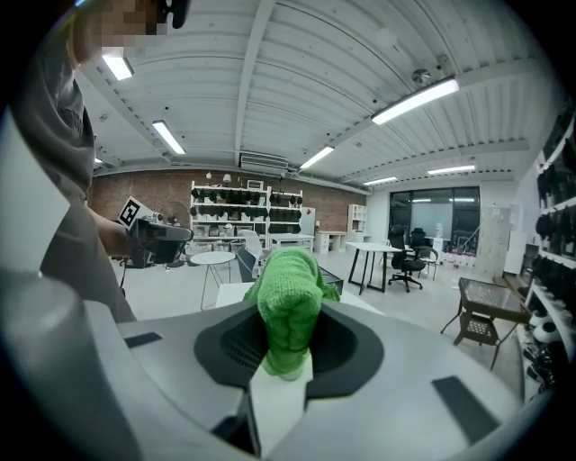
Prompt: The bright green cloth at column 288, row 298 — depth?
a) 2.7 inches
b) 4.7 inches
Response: a) 2.7 inches

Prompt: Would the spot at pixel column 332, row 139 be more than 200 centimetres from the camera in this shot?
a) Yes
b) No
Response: a) Yes

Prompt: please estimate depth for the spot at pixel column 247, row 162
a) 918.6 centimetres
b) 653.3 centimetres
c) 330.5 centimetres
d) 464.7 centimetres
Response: c) 330.5 centimetres

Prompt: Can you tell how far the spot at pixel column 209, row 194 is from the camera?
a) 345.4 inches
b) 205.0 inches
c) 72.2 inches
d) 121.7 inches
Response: d) 121.7 inches

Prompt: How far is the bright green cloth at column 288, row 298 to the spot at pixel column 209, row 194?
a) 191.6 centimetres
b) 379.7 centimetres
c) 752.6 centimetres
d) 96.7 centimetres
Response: b) 379.7 centimetres

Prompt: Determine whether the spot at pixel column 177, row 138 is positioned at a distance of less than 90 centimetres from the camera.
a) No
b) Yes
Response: a) No

